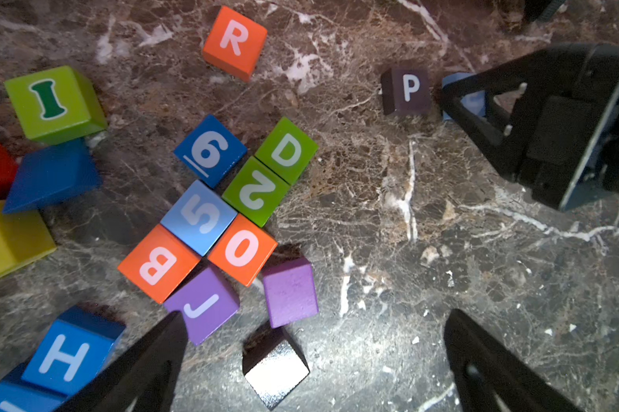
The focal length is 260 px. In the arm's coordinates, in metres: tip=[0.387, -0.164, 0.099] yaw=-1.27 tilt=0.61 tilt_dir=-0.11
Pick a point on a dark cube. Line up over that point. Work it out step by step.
Dark cube: at (274, 368)
Where the gripper would land: (284, 274)
Gap right in the picture ≈ -0.005 m
Gap up in the picture ≈ -0.051 m
Picture right, in the arm's axes = (cos(yaw), sin(yaw)) = (cos(-1.27), sin(-1.27)) = (0.296, -0.955)
Picture up, in the arm's axes = (-sin(yaw), cos(yaw)) = (0.955, 0.296)
Move = gap right · picture right + gap up · picture up = -0.005 · (0.296, -0.955) + (-0.051) · (0.955, 0.296) = (-0.050, -0.010) m
New position = tip + move = (0.387, -0.164) + (-0.050, -0.010) = (0.337, -0.174) m
Distance to move = √((-0.050)² + (-0.010)²) = 0.051 m
Lined up already (within 0.02 m)? 0.051 ≥ 0.02, so no
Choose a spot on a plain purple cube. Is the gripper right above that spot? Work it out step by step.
Plain purple cube: at (291, 293)
Where the gripper would land: (284, 274)
Gap right in the picture ≈ 0.004 m
Gap up in the picture ≈ -0.011 m
Picture right, in the arm's axes = (cos(yaw), sin(yaw)) = (cos(-1.27), sin(-1.27)) = (0.296, -0.955)
Picture up, in the arm's axes = (-sin(yaw), cos(yaw)) = (0.955, 0.296)
Move = gap right · picture right + gap up · picture up = 0.004 · (0.296, -0.955) + (-0.011) · (0.955, 0.296) = (-0.009, -0.007) m
New position = tip + move = (0.387, -0.164) + (-0.009, -0.007) = (0.378, -0.171) m
Distance to move = √((-0.009)² + (-0.007)²) = 0.011 m
Lined up (within 0.02 m)? 0.011 < 0.02, so yes
